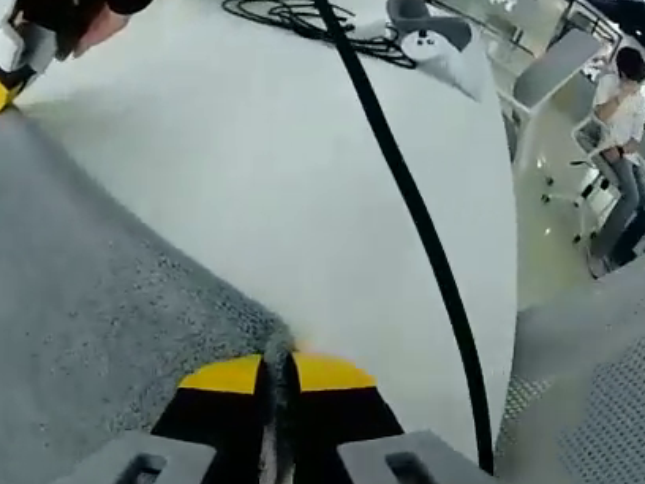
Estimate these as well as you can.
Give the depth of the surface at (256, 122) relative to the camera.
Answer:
227 mm
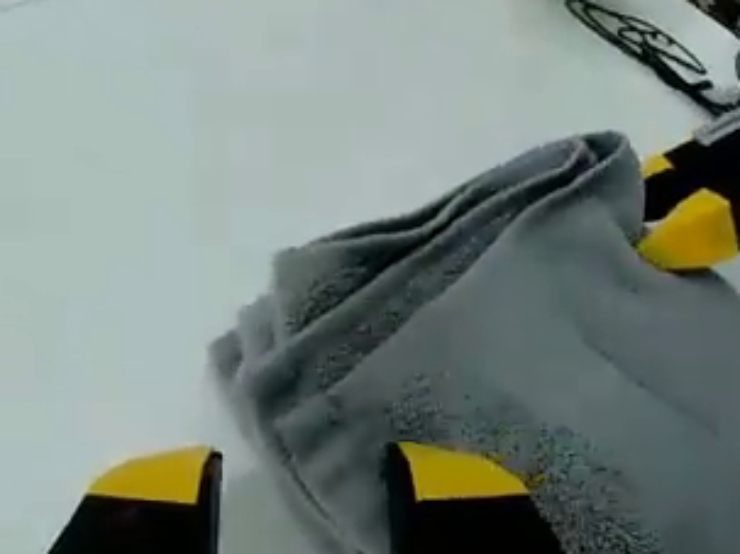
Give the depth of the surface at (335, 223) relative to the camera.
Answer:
208 mm
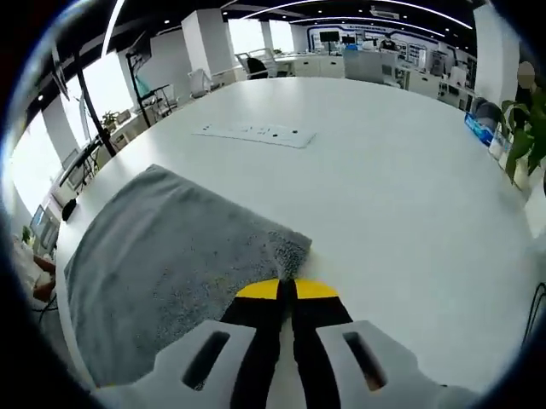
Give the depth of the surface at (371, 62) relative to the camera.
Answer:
1400 mm
